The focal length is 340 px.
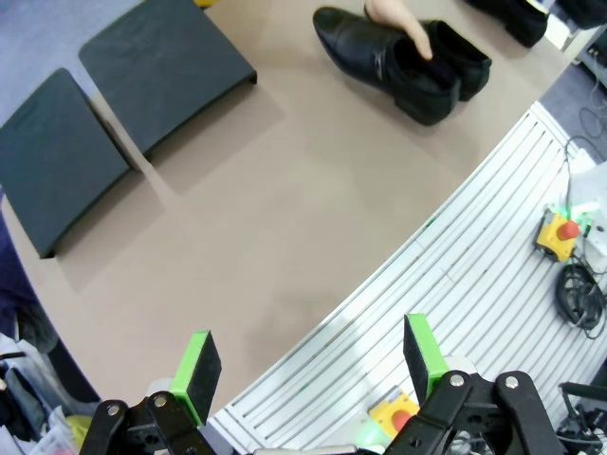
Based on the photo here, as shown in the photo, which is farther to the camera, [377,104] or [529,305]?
[529,305]

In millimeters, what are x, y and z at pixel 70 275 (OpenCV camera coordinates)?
(-399, 70, 485)

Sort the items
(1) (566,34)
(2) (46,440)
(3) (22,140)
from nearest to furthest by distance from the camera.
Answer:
1. (3) (22,140)
2. (1) (566,34)
3. (2) (46,440)

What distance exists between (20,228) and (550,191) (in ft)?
3.71

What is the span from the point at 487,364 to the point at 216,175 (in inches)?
24.39

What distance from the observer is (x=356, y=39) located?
45.5cm

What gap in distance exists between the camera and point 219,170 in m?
0.52

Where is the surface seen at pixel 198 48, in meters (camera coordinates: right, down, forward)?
(-0.169, -0.289, 0.467)

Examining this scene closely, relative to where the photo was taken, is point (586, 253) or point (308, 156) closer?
point (308, 156)

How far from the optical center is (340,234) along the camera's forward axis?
50.1 cm

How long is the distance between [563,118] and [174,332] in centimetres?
218.5

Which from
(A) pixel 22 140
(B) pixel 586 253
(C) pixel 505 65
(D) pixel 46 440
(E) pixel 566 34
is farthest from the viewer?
(D) pixel 46 440

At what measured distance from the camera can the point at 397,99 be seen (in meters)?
0.47

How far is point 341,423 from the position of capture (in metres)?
0.58

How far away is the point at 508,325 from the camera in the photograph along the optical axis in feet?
2.00

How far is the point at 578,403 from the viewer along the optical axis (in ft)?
1.85

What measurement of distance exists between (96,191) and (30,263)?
23.1 cm

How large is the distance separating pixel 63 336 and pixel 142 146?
0.35m

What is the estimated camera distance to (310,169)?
1.701 feet

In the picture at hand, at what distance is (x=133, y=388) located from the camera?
1.493 feet

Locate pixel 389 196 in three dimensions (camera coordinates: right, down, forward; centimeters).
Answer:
(12.6, -5.6, 51.2)

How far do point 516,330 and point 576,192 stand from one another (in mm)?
344

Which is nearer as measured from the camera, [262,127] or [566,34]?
[262,127]
